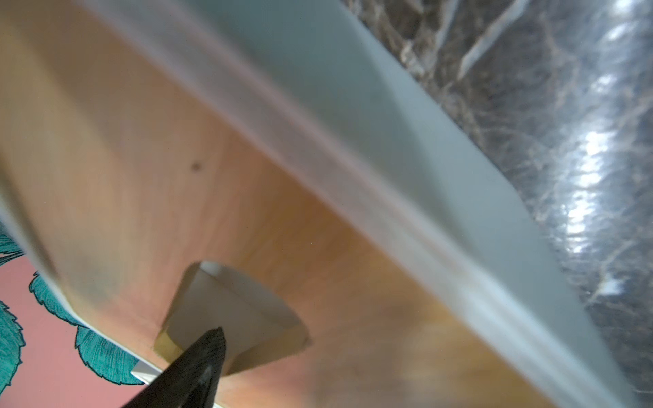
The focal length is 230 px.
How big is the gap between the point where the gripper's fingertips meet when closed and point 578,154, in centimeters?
10.0

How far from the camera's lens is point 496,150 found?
0.221 ft

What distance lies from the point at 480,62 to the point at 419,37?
0.016m

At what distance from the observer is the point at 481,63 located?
58 millimetres

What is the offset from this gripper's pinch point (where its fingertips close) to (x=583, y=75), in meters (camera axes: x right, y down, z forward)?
(0.060, -0.080, -0.042)

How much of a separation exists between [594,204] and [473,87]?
0.162 feet

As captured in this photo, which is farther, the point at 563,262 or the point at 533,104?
the point at 563,262

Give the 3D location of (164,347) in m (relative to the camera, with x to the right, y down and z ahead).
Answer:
(-0.075, 0.061, 0.108)

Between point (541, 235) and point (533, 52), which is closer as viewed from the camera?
point (533, 52)

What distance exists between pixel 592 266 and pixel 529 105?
0.198 ft

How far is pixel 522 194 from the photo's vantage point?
7.2 cm

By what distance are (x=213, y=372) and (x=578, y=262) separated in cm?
13.6

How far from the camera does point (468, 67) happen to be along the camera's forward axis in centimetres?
5.9

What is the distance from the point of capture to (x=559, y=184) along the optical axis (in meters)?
0.067

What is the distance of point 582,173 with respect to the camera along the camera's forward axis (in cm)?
6.4

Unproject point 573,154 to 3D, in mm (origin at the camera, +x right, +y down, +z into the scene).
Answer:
(68, -14, 62)

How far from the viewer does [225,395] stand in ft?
0.391

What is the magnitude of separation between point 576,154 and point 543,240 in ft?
0.093

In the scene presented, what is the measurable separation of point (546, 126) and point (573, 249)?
1.73 inches

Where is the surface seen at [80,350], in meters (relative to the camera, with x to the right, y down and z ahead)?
(-0.404, 0.217, 0.378)

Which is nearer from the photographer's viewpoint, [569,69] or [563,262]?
[569,69]

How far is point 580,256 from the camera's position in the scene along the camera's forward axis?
0.077m

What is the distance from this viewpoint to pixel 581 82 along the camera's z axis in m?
0.054
